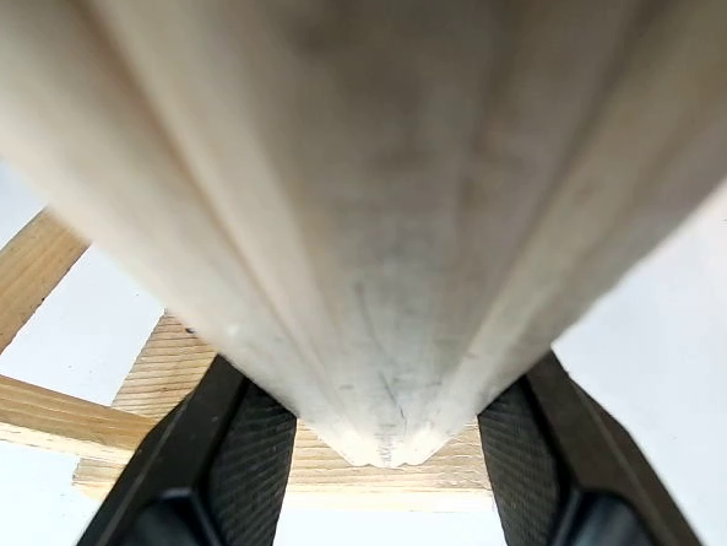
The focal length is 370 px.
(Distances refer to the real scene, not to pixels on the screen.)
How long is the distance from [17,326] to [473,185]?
186 millimetres

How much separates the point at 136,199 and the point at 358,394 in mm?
45

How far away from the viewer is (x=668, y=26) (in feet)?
0.098

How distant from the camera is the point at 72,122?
3.6cm

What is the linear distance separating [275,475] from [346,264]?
51 mm

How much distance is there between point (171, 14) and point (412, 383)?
5.6cm

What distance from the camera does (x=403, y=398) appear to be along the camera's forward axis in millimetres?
66

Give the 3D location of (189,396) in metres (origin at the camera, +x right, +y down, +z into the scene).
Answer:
(-0.030, 0.022, 0.064)

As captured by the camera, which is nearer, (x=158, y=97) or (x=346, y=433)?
(x=158, y=97)

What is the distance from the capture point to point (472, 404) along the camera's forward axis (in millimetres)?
71

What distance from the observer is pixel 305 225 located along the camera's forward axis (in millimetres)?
40

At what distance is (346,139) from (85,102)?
2.4 centimetres

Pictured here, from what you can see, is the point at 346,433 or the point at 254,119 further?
the point at 346,433

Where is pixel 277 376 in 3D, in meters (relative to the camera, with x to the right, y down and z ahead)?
(-0.015, 0.018, 0.063)

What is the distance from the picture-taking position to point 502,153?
0.036 metres

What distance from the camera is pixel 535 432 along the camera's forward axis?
5.8 cm

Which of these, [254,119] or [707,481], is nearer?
[254,119]

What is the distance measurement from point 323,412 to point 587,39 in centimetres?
6.8

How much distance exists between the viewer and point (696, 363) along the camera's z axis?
0.190m

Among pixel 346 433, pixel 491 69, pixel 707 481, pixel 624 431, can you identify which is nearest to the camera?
pixel 491 69

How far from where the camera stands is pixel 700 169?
3.8 cm

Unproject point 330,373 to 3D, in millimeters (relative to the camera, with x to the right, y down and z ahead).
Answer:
(-6, 17, 61)

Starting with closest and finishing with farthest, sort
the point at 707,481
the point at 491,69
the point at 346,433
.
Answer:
the point at 491,69, the point at 346,433, the point at 707,481
